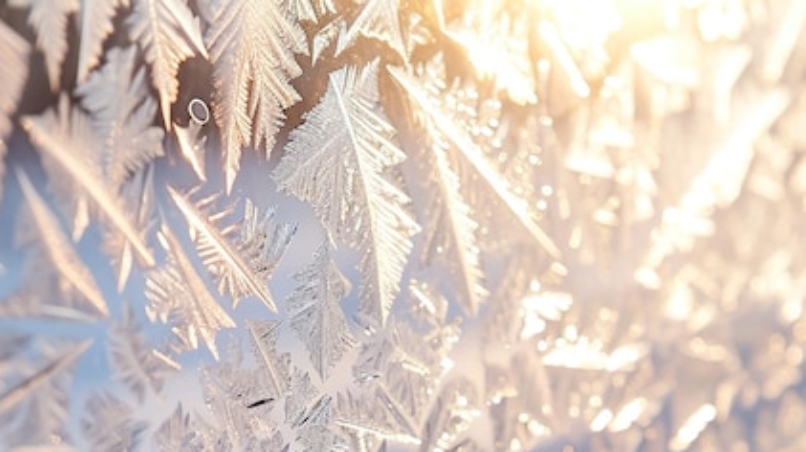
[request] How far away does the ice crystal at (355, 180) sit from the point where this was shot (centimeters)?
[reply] roughly 17.9 centimeters
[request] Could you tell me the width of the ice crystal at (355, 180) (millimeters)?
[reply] roughly 12 millimeters
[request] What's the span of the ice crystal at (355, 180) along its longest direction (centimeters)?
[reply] roughly 2.5 centimeters
